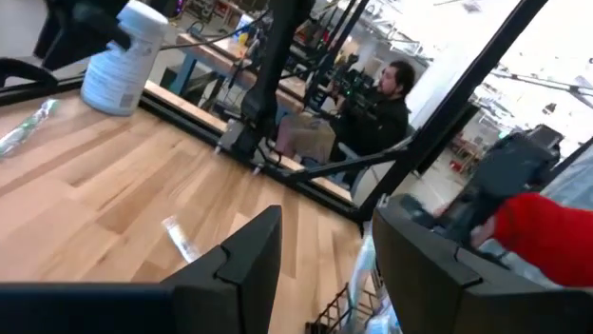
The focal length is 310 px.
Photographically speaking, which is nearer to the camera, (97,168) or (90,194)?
(90,194)

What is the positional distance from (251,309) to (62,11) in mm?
444

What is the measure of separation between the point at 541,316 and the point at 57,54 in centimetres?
47.4

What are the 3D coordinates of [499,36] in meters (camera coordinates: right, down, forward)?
(0.424, -0.272, 0.635)

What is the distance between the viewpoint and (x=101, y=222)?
41.1 cm

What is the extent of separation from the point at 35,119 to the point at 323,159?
72.77 inches

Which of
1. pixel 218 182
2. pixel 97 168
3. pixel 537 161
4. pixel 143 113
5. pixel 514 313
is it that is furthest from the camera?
pixel 143 113

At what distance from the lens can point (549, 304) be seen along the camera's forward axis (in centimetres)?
3.9

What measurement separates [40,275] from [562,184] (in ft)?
9.487

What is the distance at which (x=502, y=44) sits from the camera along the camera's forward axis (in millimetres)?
638

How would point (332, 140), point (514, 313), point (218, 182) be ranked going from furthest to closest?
point (332, 140) > point (218, 182) > point (514, 313)

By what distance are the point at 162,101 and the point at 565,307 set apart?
85.9 centimetres

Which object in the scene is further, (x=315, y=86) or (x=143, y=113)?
(x=315, y=86)

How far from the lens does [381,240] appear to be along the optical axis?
9.5cm

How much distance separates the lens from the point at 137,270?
0.381 metres

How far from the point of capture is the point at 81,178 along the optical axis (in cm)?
45.6

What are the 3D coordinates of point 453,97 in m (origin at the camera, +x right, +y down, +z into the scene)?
(0.355, -0.156, 0.689)

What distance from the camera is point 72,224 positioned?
15.22 inches

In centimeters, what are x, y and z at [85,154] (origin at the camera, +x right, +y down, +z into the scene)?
(-34.6, -2.0, 50.2)

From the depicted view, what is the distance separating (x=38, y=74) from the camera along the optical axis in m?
0.558

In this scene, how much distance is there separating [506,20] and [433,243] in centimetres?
76.5

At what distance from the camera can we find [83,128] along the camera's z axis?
554mm
